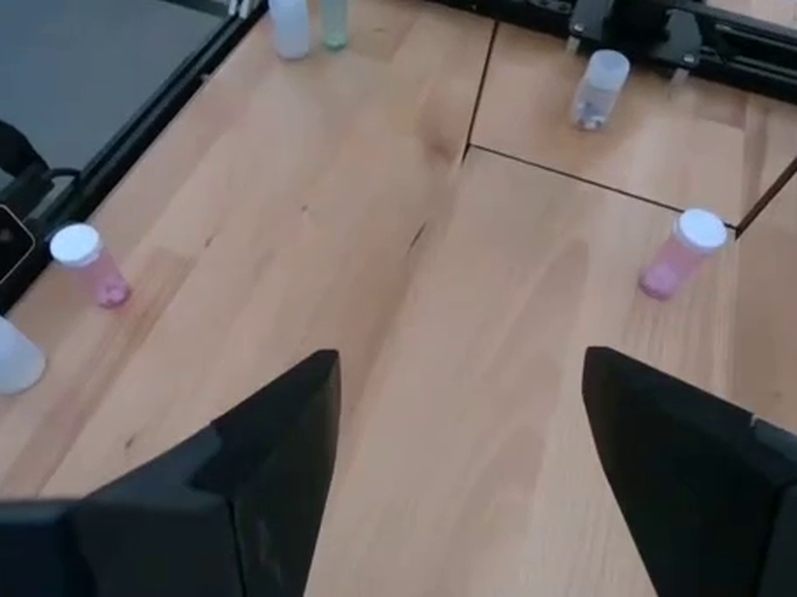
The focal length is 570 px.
[INFO] offset from gripper axis to the small bottle at [608, 65]: Right by 0.141 meters, up by 0.058 meters.
[INFO] the round whitish cap at [76, 244] left/right of gripper: Left.
[INFO] jaw tip to the pink bottle at [698, 237] distance: 0.251 meters.
[INFO] TCP to the small bottle at [608, 65] along tool axis: 0.393 meters.
